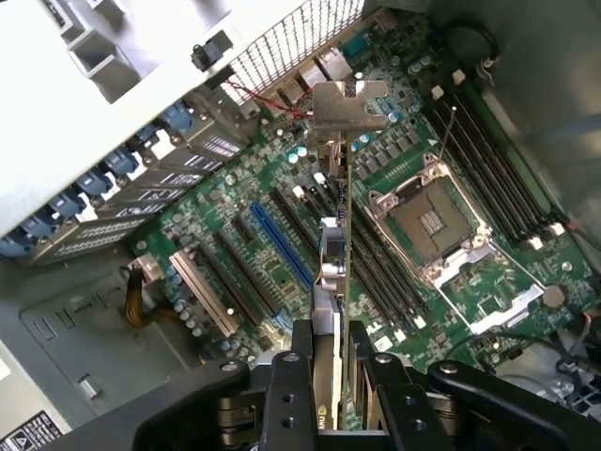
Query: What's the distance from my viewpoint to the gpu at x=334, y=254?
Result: about 150 mm
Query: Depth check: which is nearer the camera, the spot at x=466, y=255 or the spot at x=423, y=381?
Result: the spot at x=423, y=381
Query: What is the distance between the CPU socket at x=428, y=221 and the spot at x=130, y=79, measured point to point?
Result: about 288 mm
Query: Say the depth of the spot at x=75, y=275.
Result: about 262 mm
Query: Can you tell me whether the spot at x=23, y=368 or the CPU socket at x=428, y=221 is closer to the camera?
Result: the spot at x=23, y=368
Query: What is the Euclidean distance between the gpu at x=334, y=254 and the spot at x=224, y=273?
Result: about 193 mm
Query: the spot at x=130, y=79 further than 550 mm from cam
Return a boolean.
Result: false
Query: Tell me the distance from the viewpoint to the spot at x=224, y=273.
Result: about 323 mm
